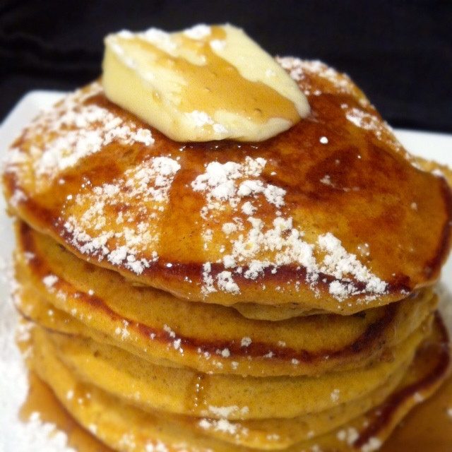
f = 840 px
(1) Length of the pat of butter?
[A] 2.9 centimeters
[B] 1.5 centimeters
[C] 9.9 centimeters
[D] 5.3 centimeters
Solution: D
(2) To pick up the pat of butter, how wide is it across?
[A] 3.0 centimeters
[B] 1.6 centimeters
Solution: A
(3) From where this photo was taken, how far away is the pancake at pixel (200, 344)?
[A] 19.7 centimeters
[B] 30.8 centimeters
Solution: A
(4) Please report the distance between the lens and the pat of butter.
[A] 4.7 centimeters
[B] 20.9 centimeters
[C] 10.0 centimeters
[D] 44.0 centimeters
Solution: B
